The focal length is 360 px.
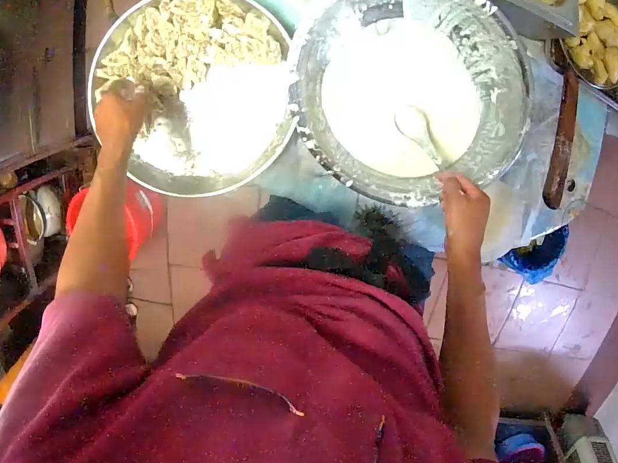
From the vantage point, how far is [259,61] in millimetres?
551

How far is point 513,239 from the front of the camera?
2.115 feet

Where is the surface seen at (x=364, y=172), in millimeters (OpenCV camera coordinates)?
(92, -97, 573)

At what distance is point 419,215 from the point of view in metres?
0.682

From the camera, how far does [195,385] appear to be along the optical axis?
0.666 ft

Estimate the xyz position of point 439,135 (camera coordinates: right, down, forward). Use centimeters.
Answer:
(31.1, -23.1, 78.5)

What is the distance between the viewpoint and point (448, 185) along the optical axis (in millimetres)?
484

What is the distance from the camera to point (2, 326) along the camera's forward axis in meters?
0.886

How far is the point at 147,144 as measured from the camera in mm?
631

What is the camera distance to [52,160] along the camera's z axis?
1.122 metres

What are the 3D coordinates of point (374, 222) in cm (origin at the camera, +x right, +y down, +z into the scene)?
(12.3, -1.9, 66.9)

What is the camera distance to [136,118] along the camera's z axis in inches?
18.67
